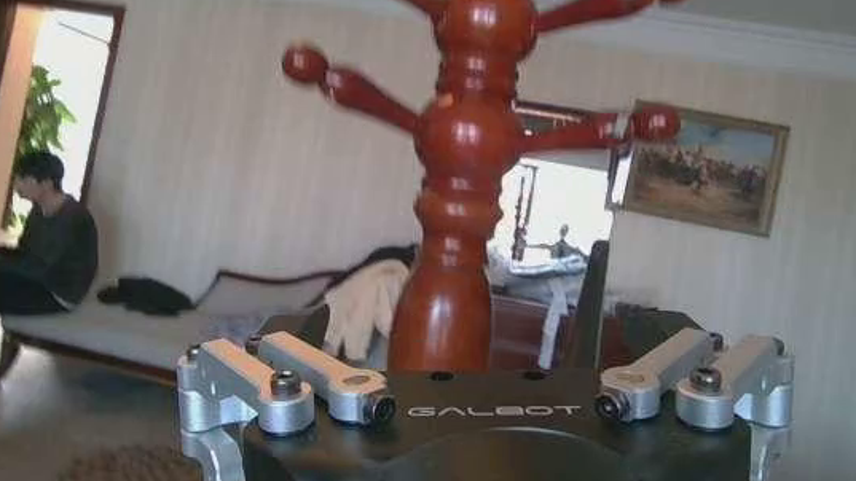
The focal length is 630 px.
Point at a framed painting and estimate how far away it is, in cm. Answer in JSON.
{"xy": [713, 179], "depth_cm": 341.0}
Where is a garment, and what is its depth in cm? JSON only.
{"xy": [53, 255], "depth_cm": 305.3}
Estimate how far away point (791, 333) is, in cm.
329.5
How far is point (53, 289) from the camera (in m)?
3.060
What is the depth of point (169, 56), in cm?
387.9
